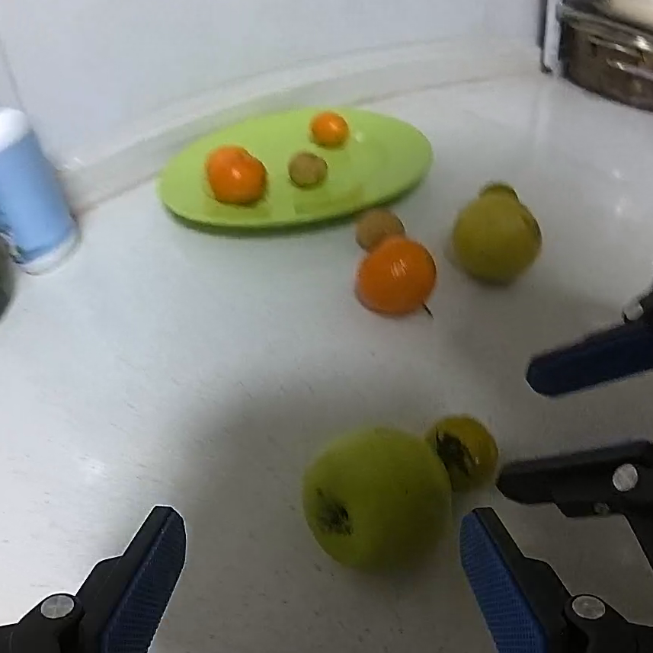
**Question:** Is it the green plate located at (385, 158) or the large green apple located at (376, 492) that's closer to the camera?
**Answer:** The large green apple

**Question:** How wide should I open the fingers to get around the large green apple located at (376, 492)?
**Answer:** 4.8 centimetres

